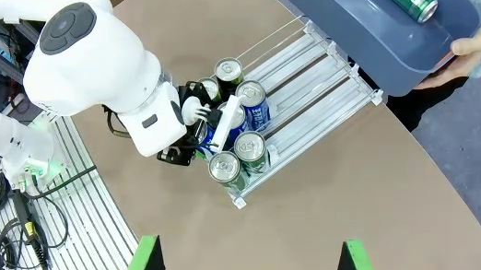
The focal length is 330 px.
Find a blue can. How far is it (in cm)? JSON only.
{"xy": [251, 94], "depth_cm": 56.6}
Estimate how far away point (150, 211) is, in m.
0.682
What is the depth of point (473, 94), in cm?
153.8
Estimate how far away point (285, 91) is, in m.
0.704
